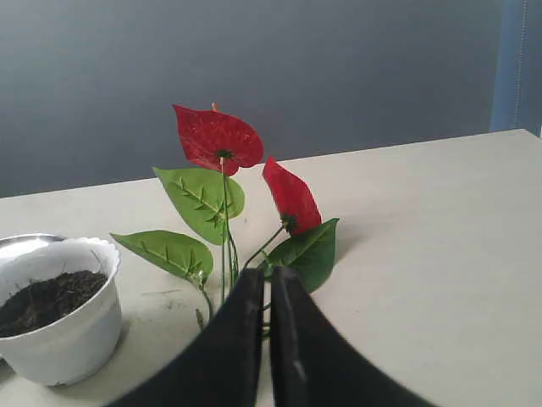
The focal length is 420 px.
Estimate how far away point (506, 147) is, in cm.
61.4
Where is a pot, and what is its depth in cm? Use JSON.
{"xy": [60, 326], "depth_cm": 30.8}
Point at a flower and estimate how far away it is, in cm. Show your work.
Pixel: (223, 140)
Endpoints: (177, 128), (263, 156)
Size in the image = √((263 − 177)² + (156 − 128)²) = 90 px
True size ≈ 10.0 cm
Distance from the camera = focal length × true size ÷ size in the image = 420 × 10.0 ÷ 90 = 46.7 cm
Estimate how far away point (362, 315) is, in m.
0.374
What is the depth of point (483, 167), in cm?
57.4
